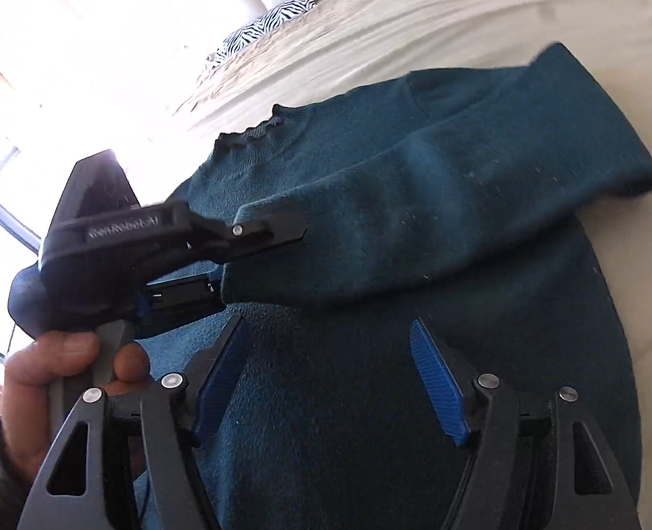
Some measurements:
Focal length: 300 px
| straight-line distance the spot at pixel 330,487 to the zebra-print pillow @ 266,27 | 1.503 m |
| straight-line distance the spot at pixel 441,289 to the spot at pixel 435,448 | 0.083 m |
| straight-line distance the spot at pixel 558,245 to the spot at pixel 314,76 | 0.434 m |
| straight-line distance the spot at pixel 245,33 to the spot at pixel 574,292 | 1.546 m |
